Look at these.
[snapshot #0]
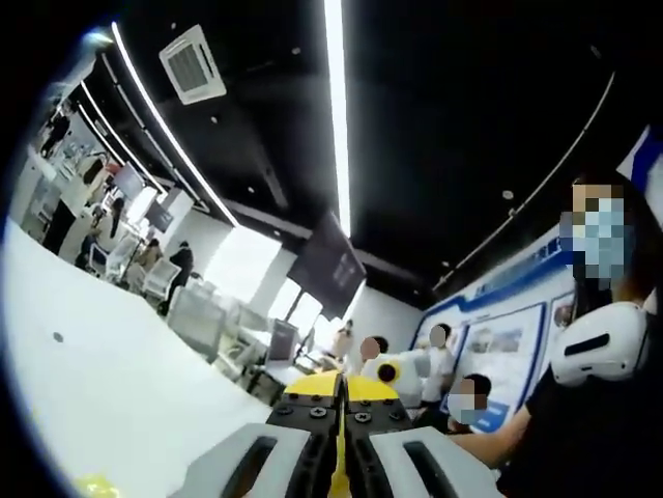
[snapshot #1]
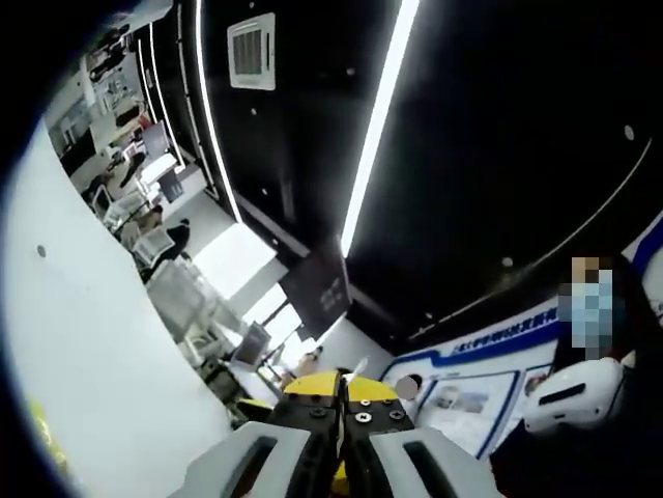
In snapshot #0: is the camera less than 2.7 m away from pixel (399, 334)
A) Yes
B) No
B
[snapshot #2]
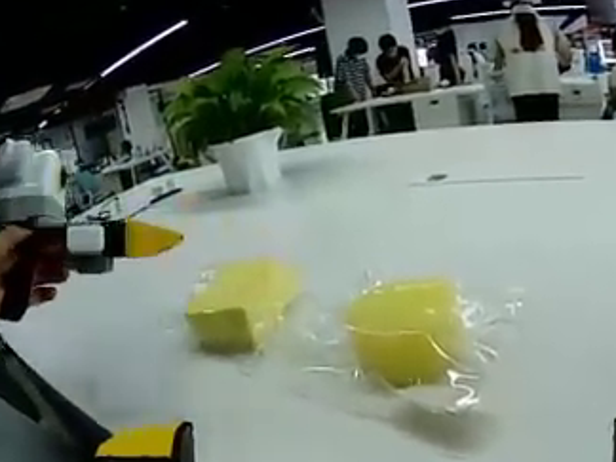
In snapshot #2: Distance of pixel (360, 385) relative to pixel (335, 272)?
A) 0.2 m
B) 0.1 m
A
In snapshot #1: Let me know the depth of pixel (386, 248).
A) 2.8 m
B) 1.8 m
A
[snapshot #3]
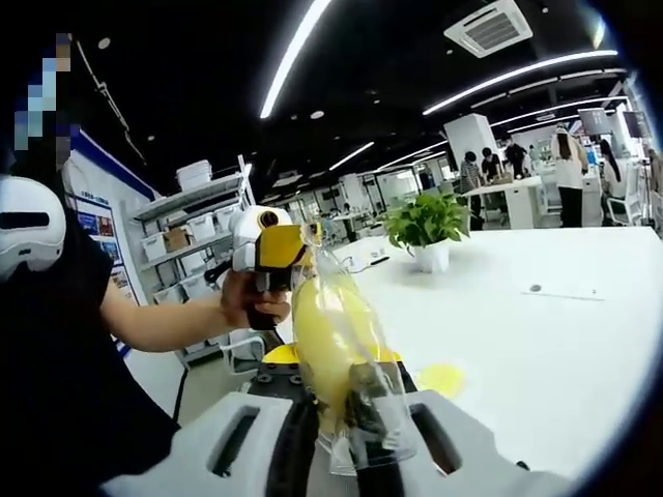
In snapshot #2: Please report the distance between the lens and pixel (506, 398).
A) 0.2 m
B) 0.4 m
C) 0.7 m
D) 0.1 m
A
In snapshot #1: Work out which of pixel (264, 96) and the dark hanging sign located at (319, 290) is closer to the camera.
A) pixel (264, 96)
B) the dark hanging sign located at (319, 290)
B
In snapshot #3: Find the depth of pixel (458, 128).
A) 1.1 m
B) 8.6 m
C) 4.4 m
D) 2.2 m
C
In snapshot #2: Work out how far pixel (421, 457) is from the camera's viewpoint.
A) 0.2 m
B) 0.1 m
A
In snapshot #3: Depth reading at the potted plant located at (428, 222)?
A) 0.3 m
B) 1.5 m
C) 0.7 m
C
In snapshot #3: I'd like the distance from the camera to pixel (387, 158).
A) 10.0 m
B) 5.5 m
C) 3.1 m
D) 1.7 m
B
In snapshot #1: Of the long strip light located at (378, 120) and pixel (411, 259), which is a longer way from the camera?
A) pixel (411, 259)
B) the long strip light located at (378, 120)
A
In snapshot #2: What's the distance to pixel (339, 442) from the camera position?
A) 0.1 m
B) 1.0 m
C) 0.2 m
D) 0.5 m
C
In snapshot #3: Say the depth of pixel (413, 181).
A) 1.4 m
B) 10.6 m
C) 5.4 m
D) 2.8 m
C
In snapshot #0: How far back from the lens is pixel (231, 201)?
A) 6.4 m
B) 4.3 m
B
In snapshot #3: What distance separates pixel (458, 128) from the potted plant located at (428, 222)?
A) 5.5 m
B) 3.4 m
A
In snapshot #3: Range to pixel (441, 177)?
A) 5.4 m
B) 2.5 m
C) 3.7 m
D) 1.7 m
A
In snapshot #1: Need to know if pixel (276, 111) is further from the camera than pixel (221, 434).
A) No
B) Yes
B
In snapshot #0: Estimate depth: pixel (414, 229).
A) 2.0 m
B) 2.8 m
B
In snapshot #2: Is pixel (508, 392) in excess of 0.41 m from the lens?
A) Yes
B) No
B
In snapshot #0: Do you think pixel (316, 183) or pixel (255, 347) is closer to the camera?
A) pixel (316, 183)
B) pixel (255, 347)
B
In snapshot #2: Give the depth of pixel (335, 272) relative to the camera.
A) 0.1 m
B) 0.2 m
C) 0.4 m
C
